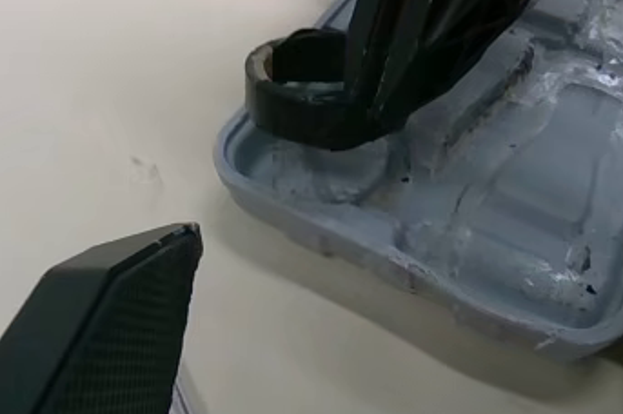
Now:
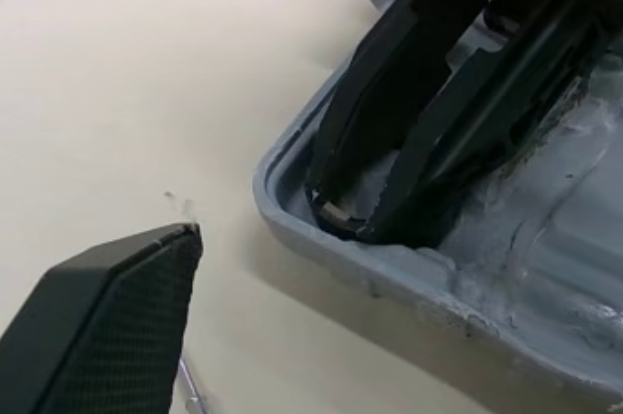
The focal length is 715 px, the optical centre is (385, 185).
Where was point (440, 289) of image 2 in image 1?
[385, 242]
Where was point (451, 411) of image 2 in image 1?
[394, 356]
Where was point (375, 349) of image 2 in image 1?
[325, 302]
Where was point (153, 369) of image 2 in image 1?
on the gripper
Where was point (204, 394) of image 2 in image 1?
hidden
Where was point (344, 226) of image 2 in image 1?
moved
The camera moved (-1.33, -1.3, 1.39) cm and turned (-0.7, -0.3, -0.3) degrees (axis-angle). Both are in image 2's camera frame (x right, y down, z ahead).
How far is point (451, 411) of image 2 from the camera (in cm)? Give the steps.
In image 1: (394, 356)
Lens distortion: small
With the camera's turn undone = (394, 356) rotated by (0.7, 0.3, 0.3) degrees = (397, 347)
Parallax in y = 347 - 411 = -64 px
Pixels from centre = 347 - 185 = 162 px
Depth = (focal length * move down - pixels from centre * move ahead) / parallax = (715 * (-1.3) - 162 * 1.39) / (-64) = (-929.5 - 225.18) / (-64) = -1154.68 / (-64) = 18.0 cm
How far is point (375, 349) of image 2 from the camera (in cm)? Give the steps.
In image 1: (325, 302)
Lens distortion: small
With the camera's turn undone = (325, 302) rotated by (0.7, 0.3, 0.3) degrees = (328, 293)
Parallax in y = 293 - 349 = -56 px
Pixels from centre = 293 - 185 = 108 px
Depth = (focal length * move down - pixels from centre * move ahead) / parallax = (715 * (-1.3) - 108 * 1.39) / (-56) = (-929.5 - 150.12) / (-56) = -1079.62 / (-56) = 19.3 cm
